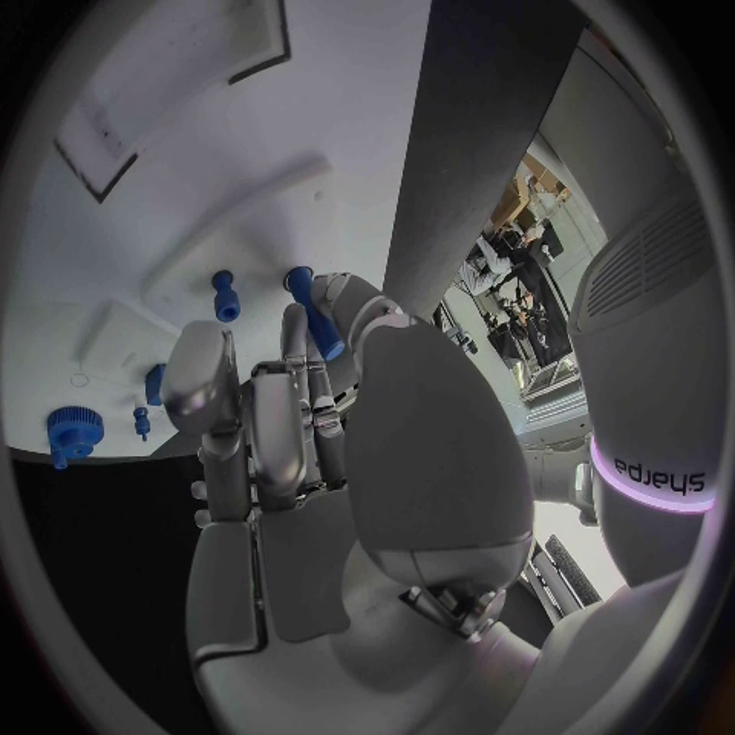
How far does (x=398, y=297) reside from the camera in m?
0.287

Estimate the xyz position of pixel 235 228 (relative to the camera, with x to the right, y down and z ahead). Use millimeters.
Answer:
(-59, -51, 76)

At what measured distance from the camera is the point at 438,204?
15.8 cm

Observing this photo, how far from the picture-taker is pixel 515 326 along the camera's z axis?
2240 millimetres

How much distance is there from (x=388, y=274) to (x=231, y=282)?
0.166 meters

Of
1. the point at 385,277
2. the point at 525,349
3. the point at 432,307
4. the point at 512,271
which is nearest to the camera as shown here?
the point at 385,277

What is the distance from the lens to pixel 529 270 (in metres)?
1.732

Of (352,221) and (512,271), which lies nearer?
(352,221)

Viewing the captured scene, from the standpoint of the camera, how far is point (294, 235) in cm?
10.1

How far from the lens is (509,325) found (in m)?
2.310

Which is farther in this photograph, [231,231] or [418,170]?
[418,170]

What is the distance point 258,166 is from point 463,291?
3379mm

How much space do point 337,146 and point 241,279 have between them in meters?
0.077

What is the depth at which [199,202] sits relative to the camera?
60 millimetres

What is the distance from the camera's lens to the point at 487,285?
208.9 centimetres

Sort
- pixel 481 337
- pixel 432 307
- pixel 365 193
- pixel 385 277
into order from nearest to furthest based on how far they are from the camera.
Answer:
pixel 365 193, pixel 385 277, pixel 432 307, pixel 481 337

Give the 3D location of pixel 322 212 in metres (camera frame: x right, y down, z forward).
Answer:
(-0.022, -0.067, 0.099)

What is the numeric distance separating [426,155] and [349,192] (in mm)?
61

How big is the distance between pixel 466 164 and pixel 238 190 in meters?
0.168

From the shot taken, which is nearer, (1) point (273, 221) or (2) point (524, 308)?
(1) point (273, 221)

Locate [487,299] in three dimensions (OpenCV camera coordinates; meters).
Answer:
(1.716, -0.740, 2.460)

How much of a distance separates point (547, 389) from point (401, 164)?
360.4 cm

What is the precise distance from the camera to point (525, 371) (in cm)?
247.4
